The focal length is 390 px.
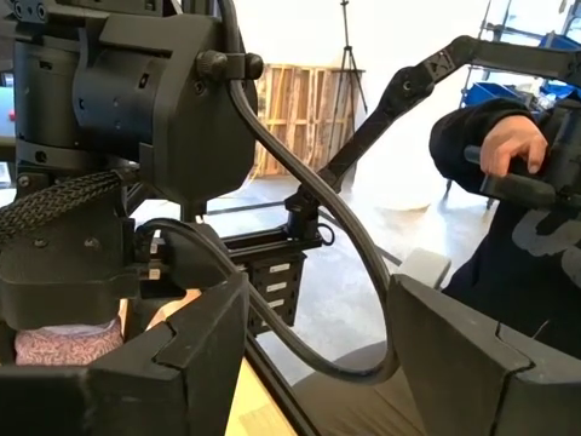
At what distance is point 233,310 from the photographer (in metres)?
0.083

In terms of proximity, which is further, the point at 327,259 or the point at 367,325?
the point at 327,259

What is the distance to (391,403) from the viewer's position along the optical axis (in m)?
0.783

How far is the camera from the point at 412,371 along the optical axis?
0.090 m

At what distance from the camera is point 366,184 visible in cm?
357.9

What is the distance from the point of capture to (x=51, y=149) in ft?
0.598

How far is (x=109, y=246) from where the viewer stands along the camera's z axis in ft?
0.628

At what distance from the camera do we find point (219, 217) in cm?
286.6

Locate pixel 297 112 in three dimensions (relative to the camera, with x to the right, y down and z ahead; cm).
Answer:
(5.7, -96.7, 359.4)

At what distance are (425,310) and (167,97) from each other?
12.5 cm

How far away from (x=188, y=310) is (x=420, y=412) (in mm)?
56

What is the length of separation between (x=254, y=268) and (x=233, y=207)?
231.6 cm

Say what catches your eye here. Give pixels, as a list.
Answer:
- person (545, 218)

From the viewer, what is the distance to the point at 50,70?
0.174m

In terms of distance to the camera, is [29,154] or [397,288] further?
[29,154]

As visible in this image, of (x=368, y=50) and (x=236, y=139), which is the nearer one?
(x=236, y=139)

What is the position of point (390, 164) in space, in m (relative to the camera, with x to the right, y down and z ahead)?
(0.849, -0.459, 3.372)

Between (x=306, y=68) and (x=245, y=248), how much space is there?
120.56 inches
